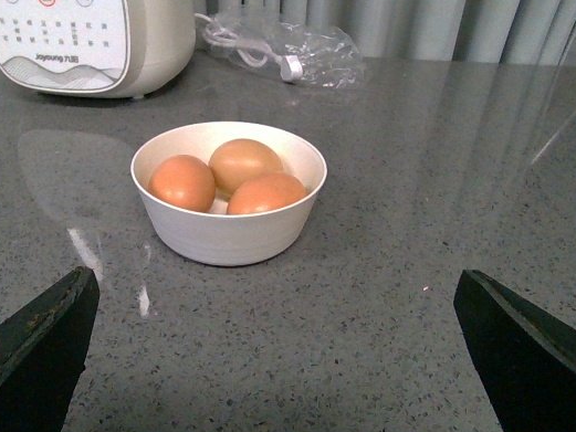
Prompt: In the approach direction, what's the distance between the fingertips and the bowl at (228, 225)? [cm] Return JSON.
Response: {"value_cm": 10.9}

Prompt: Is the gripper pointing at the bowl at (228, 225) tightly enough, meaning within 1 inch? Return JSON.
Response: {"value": false}

